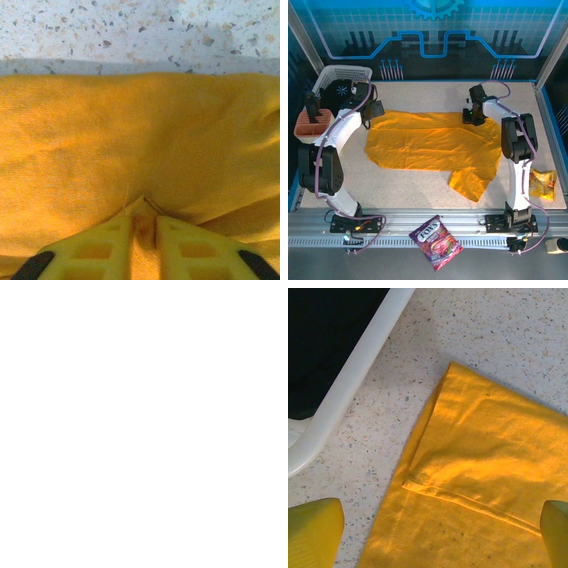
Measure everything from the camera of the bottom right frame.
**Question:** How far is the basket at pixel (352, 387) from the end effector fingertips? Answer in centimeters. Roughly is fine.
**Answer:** Around 9 cm

